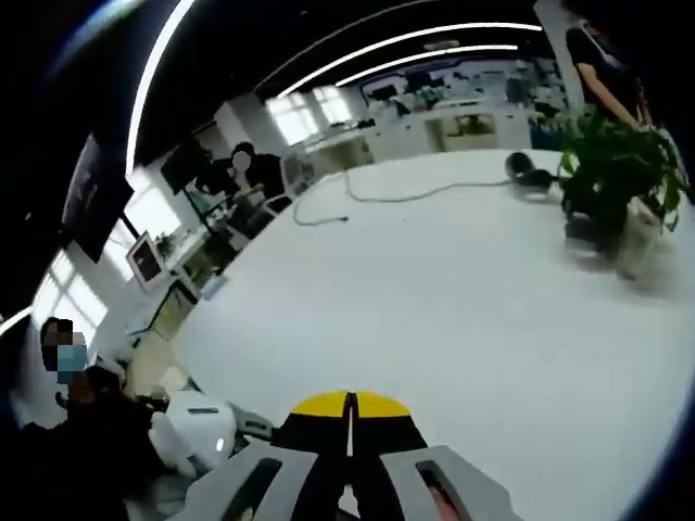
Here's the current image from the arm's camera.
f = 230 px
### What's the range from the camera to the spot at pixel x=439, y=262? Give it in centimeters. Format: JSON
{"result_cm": 40.9}

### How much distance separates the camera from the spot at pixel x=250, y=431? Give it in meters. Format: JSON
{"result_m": 0.199}

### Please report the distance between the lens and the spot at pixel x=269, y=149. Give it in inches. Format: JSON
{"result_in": 136.2}

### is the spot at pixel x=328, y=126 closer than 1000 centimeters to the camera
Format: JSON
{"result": true}

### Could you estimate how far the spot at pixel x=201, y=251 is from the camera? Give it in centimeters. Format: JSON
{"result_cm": 201.2}

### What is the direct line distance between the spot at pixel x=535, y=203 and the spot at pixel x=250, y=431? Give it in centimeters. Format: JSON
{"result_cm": 70.3}

